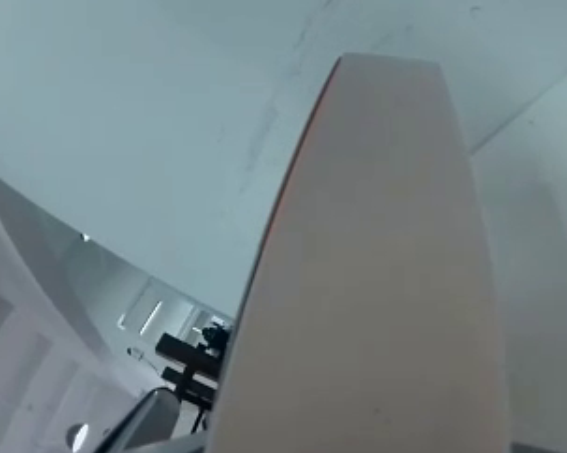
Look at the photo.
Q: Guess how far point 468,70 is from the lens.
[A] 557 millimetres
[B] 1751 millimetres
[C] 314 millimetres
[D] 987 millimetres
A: C
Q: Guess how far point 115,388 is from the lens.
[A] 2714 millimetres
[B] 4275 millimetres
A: B
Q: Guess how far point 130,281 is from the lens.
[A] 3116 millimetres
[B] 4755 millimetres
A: B
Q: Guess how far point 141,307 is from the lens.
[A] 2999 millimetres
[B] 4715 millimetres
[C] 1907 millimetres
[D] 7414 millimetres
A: B
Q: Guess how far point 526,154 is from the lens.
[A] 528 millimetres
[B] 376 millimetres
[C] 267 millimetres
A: C
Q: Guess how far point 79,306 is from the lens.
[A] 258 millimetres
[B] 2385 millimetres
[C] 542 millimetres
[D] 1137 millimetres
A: B
